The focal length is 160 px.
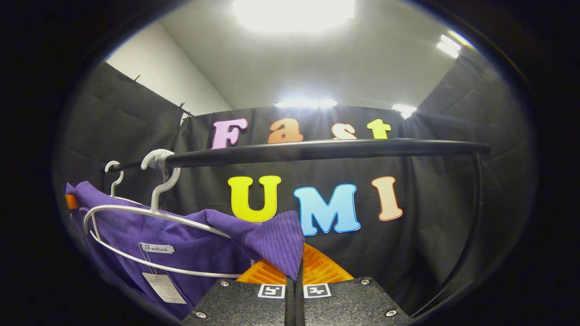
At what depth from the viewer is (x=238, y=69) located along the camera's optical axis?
1.826 m

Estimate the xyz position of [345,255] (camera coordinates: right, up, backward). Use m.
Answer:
(0.291, -0.547, -0.644)

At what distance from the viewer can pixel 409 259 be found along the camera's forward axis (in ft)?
1.825

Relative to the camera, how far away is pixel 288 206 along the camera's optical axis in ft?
2.668

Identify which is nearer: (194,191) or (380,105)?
(194,191)

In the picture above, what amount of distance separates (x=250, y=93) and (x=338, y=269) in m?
2.937

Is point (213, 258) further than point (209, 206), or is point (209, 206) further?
point (209, 206)

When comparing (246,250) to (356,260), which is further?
(356,260)

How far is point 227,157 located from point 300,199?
73.3 centimetres

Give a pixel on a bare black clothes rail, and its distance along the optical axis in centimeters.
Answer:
(322, 149), 12.7 centimeters

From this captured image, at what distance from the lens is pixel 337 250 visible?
66.3cm

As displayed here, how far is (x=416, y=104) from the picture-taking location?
2.306m

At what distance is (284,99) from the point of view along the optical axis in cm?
272.7

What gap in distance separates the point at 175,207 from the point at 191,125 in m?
0.752

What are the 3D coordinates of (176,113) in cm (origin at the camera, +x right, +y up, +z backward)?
(-99.2, 50.7, -103.6)

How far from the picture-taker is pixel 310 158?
0.131m

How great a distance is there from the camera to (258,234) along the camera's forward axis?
4.52 inches

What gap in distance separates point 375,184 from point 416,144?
822 millimetres
